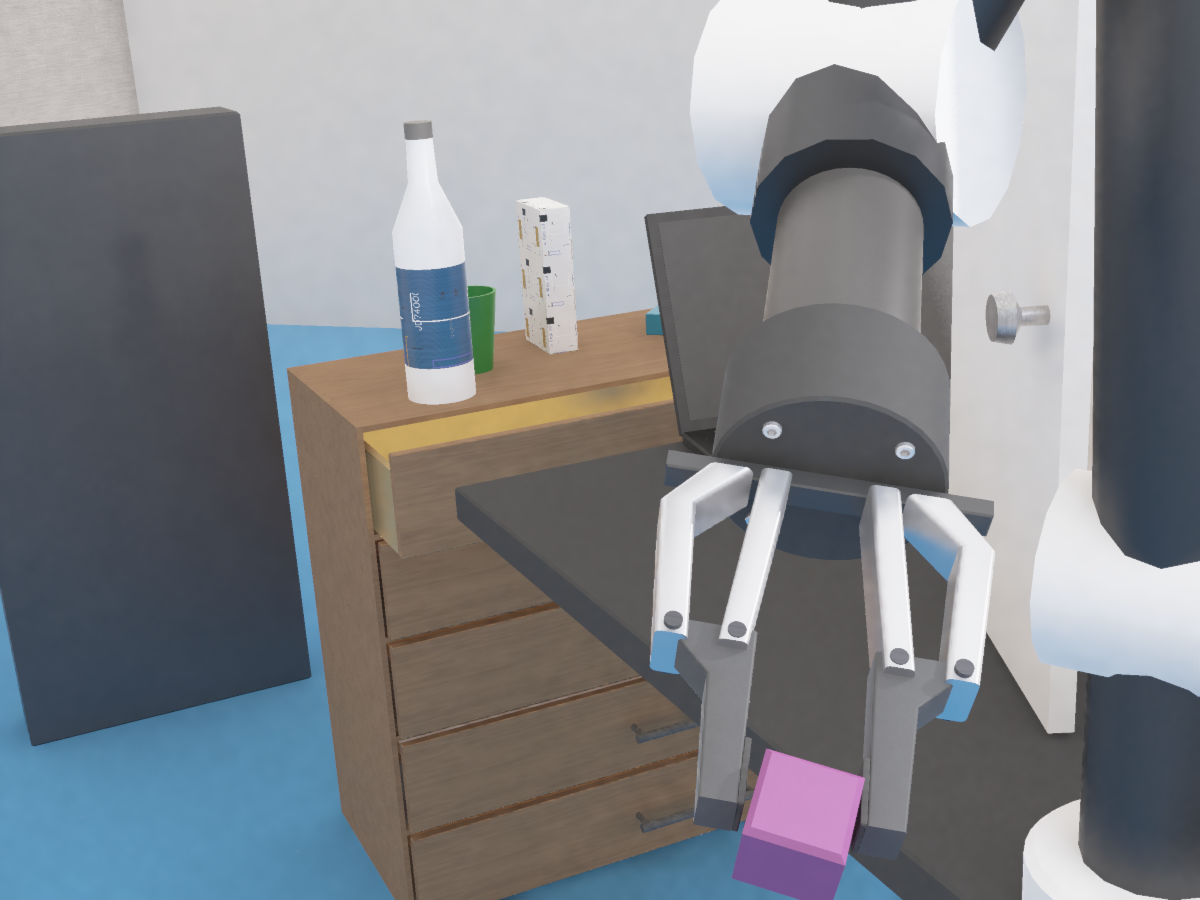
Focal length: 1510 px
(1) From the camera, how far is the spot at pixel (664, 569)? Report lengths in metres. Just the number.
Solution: 0.36
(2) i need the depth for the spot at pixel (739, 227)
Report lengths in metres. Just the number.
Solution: 1.33
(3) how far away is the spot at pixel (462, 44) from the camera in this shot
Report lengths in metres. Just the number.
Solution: 4.36
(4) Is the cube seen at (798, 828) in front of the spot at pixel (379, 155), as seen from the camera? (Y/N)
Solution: Y
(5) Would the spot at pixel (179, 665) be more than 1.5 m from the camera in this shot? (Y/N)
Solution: Y
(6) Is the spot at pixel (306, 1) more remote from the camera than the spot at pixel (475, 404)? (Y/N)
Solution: Y
